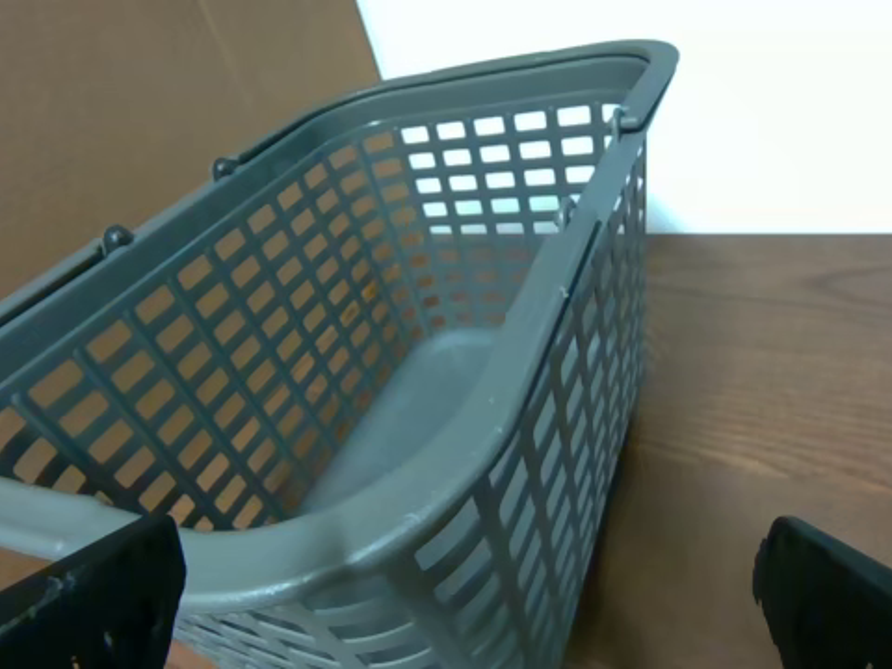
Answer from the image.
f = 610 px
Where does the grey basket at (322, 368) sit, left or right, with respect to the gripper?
For the grey basket at (322, 368), it's left.

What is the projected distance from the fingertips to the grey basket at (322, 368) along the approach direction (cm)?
Looks like 36cm.

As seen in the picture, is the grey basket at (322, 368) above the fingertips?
Yes.

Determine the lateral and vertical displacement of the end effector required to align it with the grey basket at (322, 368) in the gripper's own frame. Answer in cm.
Move 12cm to the left and 17cm down.

